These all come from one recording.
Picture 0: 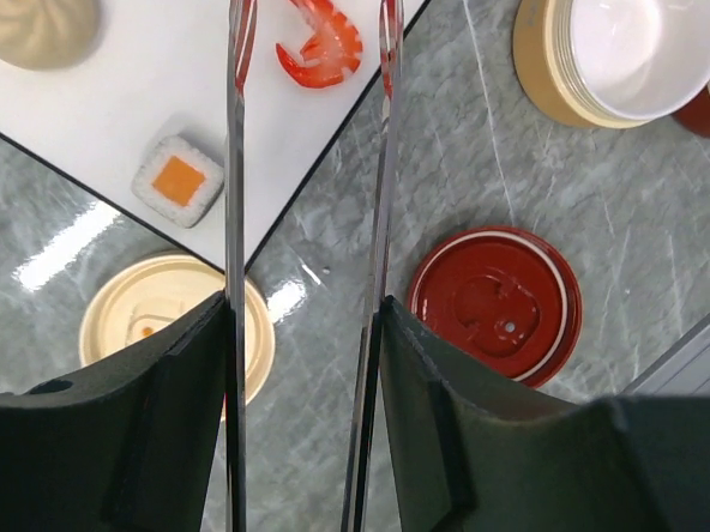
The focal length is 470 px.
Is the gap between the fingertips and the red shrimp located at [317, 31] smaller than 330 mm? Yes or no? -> Yes.
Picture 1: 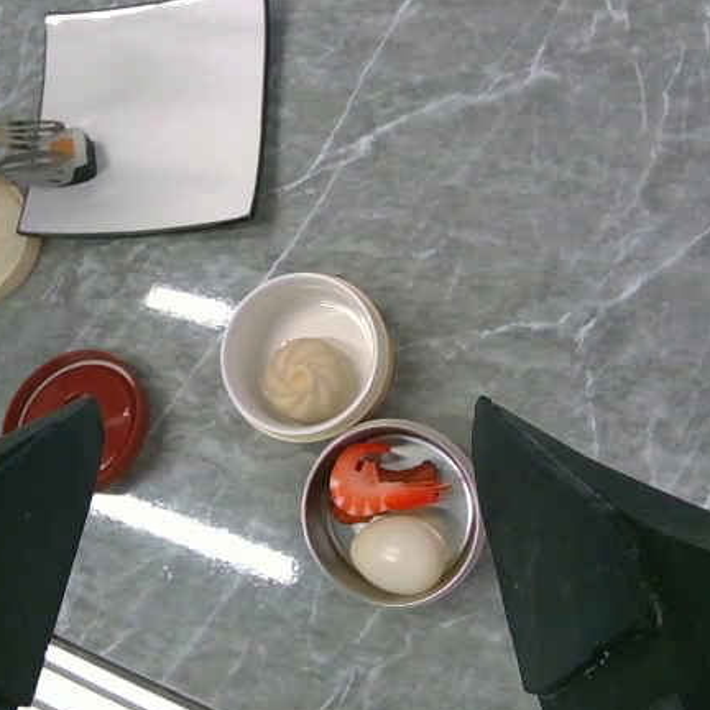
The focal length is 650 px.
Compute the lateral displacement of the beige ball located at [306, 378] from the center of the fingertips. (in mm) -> right 4
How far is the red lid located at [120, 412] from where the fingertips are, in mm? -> 377
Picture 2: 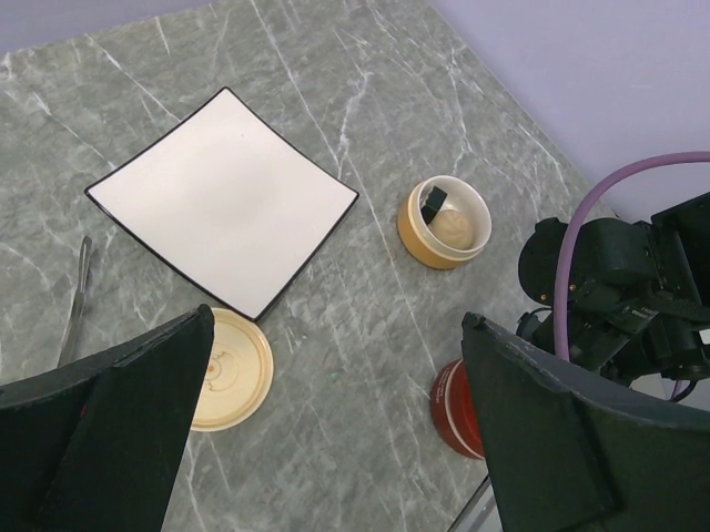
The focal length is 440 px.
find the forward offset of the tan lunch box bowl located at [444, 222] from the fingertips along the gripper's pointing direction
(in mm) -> 318
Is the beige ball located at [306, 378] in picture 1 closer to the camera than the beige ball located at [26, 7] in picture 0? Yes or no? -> No.
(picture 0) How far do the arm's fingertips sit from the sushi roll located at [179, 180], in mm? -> 138
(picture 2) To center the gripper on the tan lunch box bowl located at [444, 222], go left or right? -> right
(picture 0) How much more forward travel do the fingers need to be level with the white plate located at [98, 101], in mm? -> 144
